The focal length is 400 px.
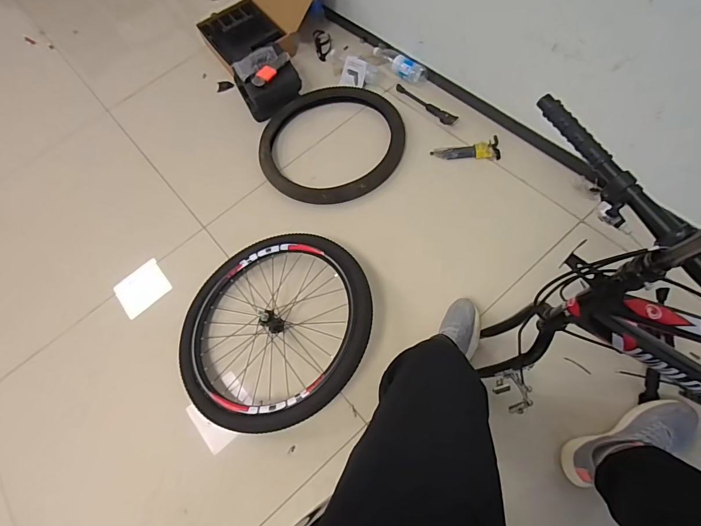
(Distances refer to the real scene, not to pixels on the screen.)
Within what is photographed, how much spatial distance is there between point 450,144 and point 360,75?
42.6 centimetres

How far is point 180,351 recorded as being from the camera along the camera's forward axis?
1.088 meters

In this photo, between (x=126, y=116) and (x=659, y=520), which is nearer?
(x=659, y=520)

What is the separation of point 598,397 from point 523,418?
0.614 feet

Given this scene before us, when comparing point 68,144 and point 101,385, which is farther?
point 68,144

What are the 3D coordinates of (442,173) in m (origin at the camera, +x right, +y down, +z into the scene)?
(0.282, -0.273, 1.227)

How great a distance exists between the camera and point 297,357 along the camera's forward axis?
39.41 inches

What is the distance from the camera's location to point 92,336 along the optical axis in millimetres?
1174

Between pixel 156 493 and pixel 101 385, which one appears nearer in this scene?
pixel 156 493

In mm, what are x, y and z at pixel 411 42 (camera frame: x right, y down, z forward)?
(205, -732, 1356)

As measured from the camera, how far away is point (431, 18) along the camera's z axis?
49.63 inches

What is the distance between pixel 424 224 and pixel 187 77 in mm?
1168

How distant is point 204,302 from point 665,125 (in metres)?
1.197

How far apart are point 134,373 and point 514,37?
1.366 metres

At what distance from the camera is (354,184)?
1.228 metres

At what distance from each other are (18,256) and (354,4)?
149.1cm

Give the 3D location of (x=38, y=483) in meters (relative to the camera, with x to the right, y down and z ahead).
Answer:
(-0.793, 0.562, 1.029)

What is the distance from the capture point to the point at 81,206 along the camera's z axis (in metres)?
1.469

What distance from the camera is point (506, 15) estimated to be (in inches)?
41.53

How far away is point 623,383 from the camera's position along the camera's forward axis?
884 millimetres

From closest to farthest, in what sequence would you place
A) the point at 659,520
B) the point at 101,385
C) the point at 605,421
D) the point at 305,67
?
1. the point at 659,520
2. the point at 605,421
3. the point at 101,385
4. the point at 305,67

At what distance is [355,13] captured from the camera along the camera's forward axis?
1514 mm

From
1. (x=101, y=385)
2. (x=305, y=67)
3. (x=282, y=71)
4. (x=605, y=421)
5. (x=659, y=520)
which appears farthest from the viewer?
(x=305, y=67)
